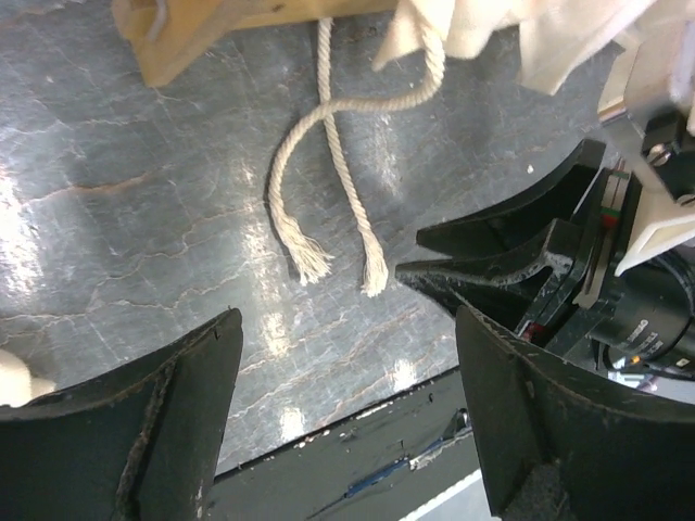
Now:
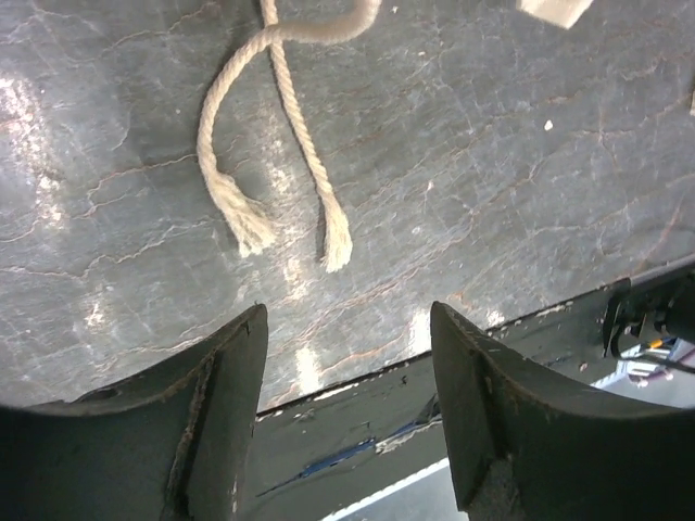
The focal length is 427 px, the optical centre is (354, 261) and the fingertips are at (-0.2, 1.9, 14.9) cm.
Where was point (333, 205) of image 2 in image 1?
[372, 239]
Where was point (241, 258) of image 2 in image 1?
[299, 288]
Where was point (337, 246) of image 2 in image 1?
[376, 275]
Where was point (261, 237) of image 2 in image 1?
[316, 268]
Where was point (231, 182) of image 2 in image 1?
[295, 222]
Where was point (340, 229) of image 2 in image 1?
[378, 260]
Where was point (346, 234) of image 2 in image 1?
[383, 264]
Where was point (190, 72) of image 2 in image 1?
[264, 137]
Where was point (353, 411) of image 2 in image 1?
[389, 429]
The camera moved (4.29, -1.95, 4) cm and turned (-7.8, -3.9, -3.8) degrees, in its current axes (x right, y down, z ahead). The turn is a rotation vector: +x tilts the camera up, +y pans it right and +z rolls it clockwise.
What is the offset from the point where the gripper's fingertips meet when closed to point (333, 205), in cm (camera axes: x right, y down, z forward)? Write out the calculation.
In image 1: (372, 239)
Lens distortion: small
Corrected for the turn = (372, 239) rotated by (7.8, 3.9, 3.8) degrees = (405, 182)
Parallax in x = 405 − 333 = 72 px
Pixels from centre = 405 − 354 = 51 px
Depth = (focal length × move right − pixels from centre × move ahead) ÷ parallax = (427 × 4.29 − 51 × 4) ÷ 72 = (1831.83 − 204) ÷ 72 = 1627.83 ÷ 72 = 22.6 cm
Right of the camera = (x − centre x) × depth ÷ focal length = (333 − 354) × 22.6 ÷ 427 = -1.1 cm
Down from the camera = (y − centre y) × depth ÷ focal length = (205 − 261) × 22.6 ÷ 427 = -3.0 cm
From the fingertips = (right, down, depth) − fingertips = (-1.1, -3.0, 22.6) − (-0.2, 1.9, 14.9) = (-0.9, -4.9, 7.7) cm
Between the fingers? no
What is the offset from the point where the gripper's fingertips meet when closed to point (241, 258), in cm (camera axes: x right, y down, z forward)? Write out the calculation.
In image 1: (299, 288)
Lens distortion: small
Corrected for the turn = (299, 288) rotated by (7.8, 3.9, 3.8) degrees = (329, 227)
Parallax in x = 329 − 241 = 88 px
Pixels from centre = 329 − 354 = -25 px
Depth = (focal length × move right − pixels from centre × move ahead) ÷ parallax = (427 × 4.29 − (-25) × 4) ÷ 88 = (1831.83 − (-100)) ÷ 88 = 1931.83 ÷ 88 = 22.0 cm
Right of the camera = (x − centre x) × depth ÷ focal length = (241 − 354) × 22.0 ÷ 427 = -5.8 cm
Down from the camera = (y − centre y) × depth ÷ focal length = (258 − 261) × 22.0 ÷ 427 = -0.2 cm
From the fingertips = (right, down, depth) − fingertips = (-5.8, -0.2, 22.0) − (-0.2, 1.9, 14.9) = (-5.6, -2.1, 7.1) cm
Between the fingers? no
